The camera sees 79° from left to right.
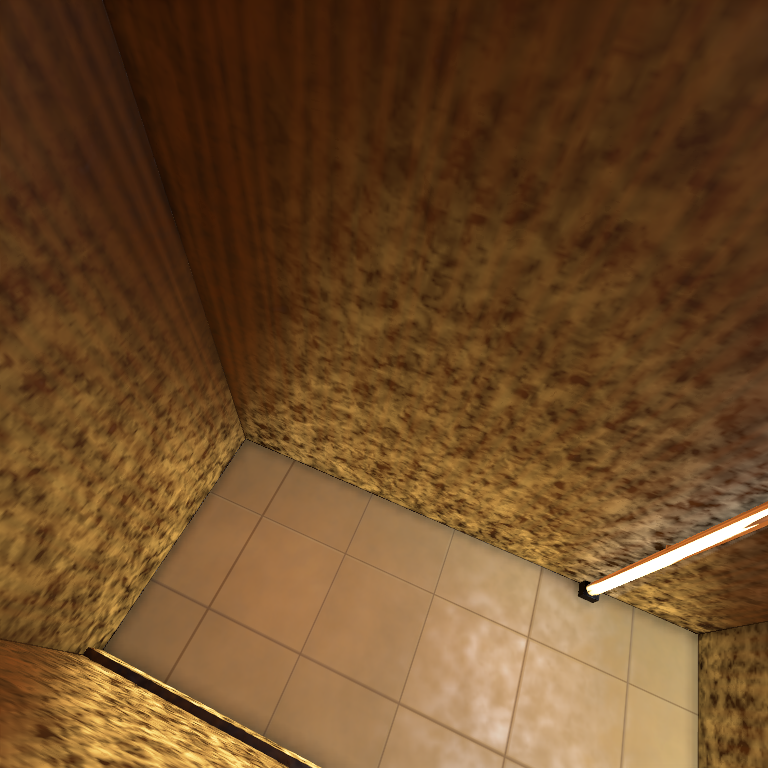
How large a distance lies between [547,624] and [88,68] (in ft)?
5.47

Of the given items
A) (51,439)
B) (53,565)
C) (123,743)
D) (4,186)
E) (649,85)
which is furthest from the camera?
(53,565)

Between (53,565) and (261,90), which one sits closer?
(261,90)

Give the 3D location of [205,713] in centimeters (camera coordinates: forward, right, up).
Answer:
(113.6, -43.9, -81.1)

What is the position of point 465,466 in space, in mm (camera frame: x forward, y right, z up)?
(1203, 212, -215)

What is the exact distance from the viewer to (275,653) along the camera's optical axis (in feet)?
4.26

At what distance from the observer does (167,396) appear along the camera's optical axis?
1.11 m

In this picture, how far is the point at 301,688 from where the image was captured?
1.26 m

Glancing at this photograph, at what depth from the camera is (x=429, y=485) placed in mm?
1371

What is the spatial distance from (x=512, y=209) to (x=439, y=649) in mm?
1236

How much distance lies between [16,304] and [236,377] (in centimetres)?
67.1

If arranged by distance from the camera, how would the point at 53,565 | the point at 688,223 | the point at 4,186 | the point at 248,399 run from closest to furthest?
the point at 688,223 < the point at 4,186 < the point at 53,565 < the point at 248,399

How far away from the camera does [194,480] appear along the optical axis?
1407 mm

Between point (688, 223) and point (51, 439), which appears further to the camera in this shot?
point (51, 439)

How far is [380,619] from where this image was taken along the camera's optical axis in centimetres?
137.1

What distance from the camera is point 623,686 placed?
133.0cm

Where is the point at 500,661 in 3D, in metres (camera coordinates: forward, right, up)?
(1.337, 0.338, -0.805)

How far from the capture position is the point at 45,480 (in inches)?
33.33

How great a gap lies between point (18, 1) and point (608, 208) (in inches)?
29.23

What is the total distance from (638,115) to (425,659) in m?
1.37

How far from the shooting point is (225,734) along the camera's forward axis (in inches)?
43.15

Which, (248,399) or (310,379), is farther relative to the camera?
(248,399)

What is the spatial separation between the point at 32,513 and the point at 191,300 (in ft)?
1.71
